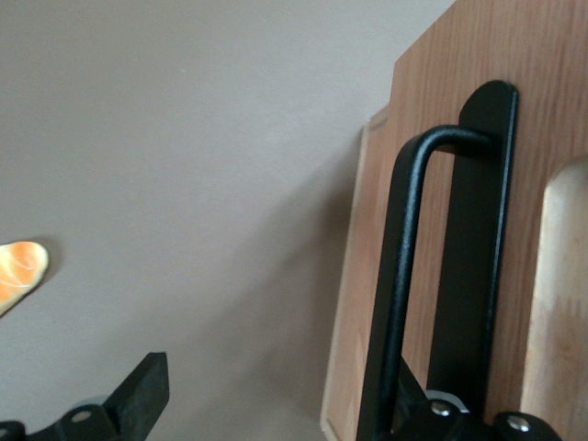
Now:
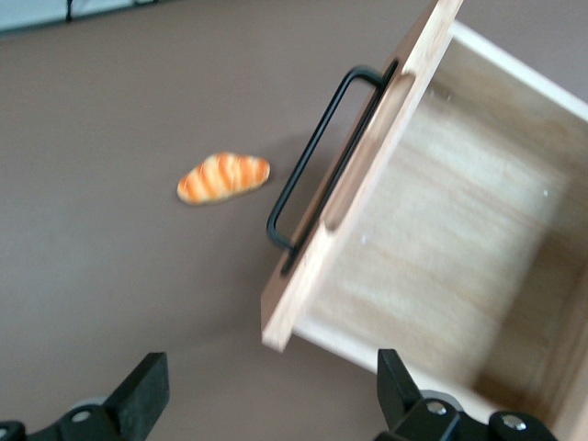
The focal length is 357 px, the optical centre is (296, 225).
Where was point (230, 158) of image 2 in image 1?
out of view
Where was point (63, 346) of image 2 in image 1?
out of view
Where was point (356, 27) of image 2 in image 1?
out of view
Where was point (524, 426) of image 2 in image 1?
on the gripper
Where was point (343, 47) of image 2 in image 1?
[96, 14]
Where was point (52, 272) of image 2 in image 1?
out of view
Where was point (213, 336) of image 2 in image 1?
out of view
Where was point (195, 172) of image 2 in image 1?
out of view
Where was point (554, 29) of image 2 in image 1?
out of view
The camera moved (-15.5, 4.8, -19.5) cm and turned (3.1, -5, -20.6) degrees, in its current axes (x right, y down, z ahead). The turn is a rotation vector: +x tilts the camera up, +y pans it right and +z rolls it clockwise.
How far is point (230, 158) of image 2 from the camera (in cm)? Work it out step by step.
In image 1: out of view, so can't triangulate
Depth ~ 51.5 cm
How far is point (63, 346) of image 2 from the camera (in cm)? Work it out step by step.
In image 1: out of view, so can't triangulate
Depth ~ 50.8 cm
